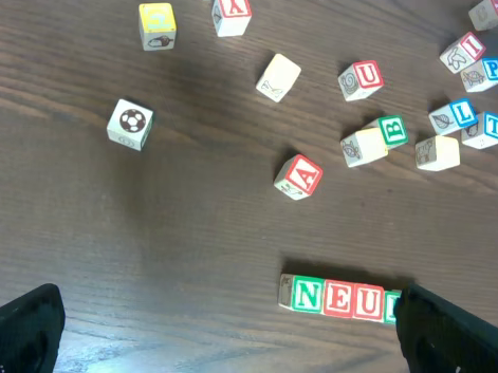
1. Which way does the wooden cube located at <462, 54> slide in the picture if it's pulled away from the J-marked block located at <300, 173>, right or left?
right
2. If you reflected this image in a mirror held along its side edge, would the reflection show the wooden cube located at <462, 54> to the left or right of the J-marked block located at <300, 173>?
left
